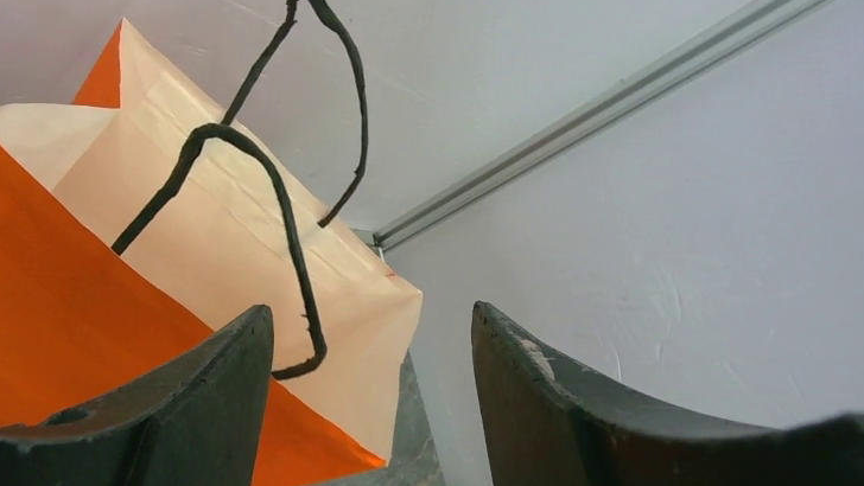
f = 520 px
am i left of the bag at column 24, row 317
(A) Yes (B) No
B
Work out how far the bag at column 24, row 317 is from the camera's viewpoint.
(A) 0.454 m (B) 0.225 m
B
